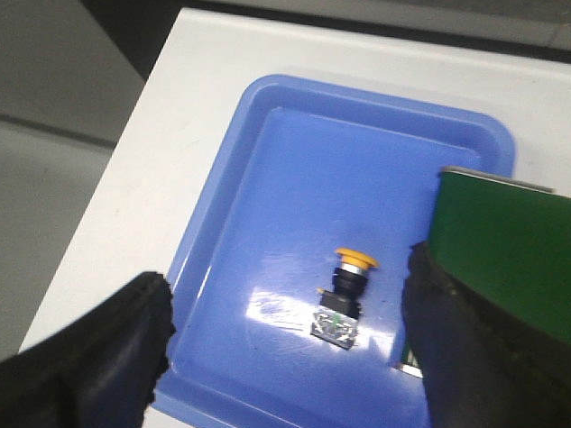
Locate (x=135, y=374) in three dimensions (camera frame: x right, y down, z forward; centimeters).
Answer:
(-3.2, 3.4, 9.7)

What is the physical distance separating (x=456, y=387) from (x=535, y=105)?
406 millimetres

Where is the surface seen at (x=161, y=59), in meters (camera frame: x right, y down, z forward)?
(-0.144, -0.181, 0.512)

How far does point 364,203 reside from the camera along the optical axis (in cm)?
41.5

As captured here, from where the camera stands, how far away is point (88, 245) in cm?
45.1

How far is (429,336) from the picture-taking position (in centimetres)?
10.9

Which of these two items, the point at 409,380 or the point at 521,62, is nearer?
the point at 409,380

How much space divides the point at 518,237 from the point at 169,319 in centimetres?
28.5

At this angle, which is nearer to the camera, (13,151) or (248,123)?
(248,123)

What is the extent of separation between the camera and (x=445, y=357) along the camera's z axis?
100 millimetres

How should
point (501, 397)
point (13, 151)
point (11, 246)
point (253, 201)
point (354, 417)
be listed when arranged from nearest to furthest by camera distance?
point (501, 397) → point (354, 417) → point (253, 201) → point (11, 246) → point (13, 151)

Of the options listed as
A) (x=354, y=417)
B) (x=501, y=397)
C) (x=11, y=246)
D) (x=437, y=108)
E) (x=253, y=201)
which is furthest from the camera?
(x=11, y=246)

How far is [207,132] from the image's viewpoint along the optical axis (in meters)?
0.467

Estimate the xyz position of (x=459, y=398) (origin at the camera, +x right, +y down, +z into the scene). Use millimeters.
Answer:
(36, 38, 93)

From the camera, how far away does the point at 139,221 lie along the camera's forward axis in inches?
17.64

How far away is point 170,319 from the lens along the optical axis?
0.120m

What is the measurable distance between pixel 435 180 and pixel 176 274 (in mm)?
249

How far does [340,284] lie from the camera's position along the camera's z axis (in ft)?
1.210

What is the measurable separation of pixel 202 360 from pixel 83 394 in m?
0.336

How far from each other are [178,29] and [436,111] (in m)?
0.319

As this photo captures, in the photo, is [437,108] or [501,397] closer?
[501,397]

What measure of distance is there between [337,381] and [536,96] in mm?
322

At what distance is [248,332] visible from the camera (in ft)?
1.298
